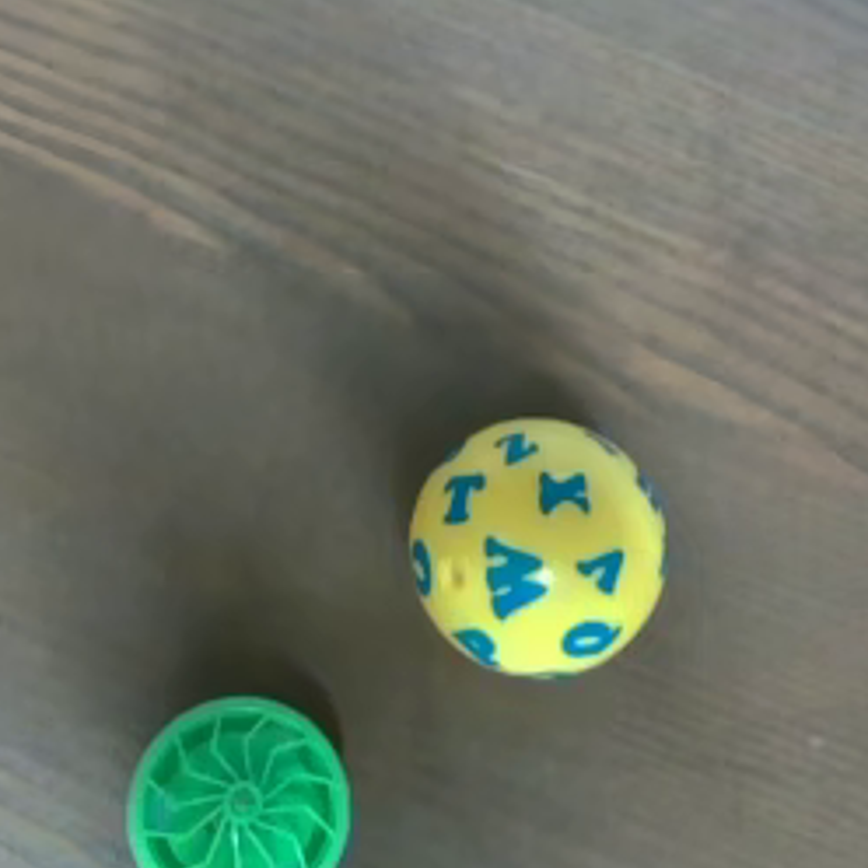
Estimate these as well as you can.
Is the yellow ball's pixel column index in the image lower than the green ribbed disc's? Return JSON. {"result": "no"}
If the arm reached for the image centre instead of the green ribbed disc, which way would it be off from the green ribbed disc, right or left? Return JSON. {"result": "right"}
